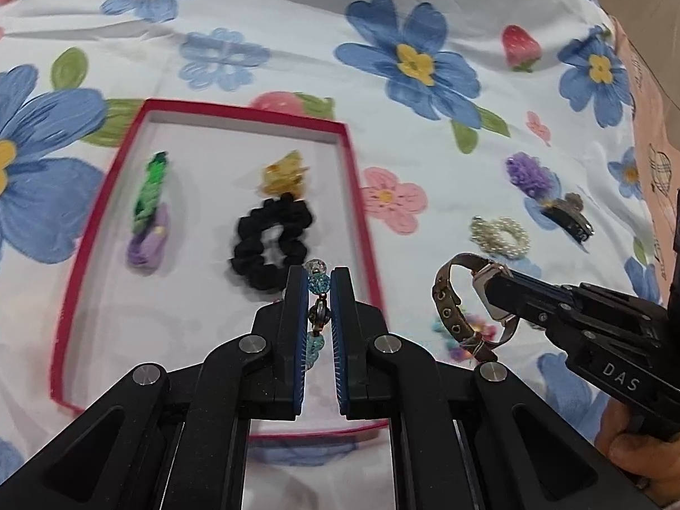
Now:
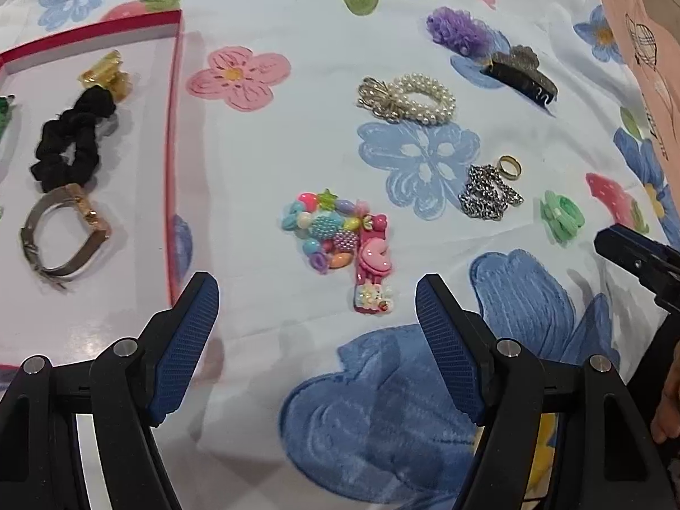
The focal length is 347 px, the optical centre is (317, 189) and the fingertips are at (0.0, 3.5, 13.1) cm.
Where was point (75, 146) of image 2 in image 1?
[281, 253]
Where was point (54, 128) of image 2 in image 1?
[251, 226]
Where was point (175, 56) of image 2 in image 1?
[354, 176]
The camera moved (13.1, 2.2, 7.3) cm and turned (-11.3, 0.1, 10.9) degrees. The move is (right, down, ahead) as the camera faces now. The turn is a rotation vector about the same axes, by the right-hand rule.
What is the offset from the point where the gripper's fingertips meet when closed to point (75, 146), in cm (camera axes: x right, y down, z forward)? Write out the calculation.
Same point in image 1: (281, 253)
Lens distortion: too large to triangulate
Depth by eye ~ 18.8 cm
Right of the camera ~ -16.1 cm
Down from the camera ~ -2.9 cm
From the fingertips = (right, down, depth) - fingertips = (-16.1, -2.9, 18.8) - (0.0, 3.5, 13.1) = (-16.1, -6.4, 5.7) cm
Would closing now pinch that exact spot? no
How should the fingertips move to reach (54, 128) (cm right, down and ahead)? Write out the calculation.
Same point in image 1: (251, 226)
Lens distortion: too large to triangulate
Depth by eye ~ 18.8 cm
Right of the camera ~ -18.4 cm
Down from the camera ~ -4.3 cm
From the fingertips = (right, down, depth) - fingertips = (-18.4, -4.3, 18.8) - (0.0, 3.5, 13.1) = (-18.4, -7.8, 5.7) cm
Would closing now pinch that exact spot? no
